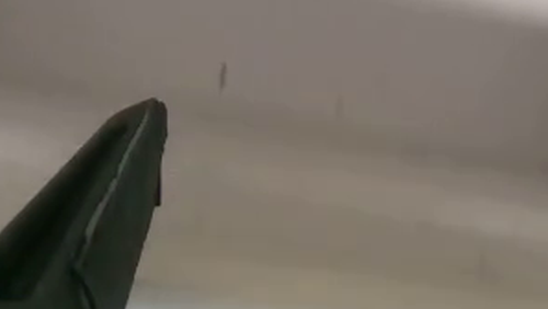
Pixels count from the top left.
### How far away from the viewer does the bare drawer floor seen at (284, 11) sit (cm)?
28.0 cm, roughly.

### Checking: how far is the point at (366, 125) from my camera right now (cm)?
Depth: 28.8 cm.

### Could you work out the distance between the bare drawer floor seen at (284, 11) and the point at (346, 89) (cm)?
Straight line: 4.6 cm.

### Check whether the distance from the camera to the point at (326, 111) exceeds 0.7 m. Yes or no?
no

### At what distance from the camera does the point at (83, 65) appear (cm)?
28.8 cm.

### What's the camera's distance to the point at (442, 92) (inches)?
It's roughly 11.2 in from the lens.

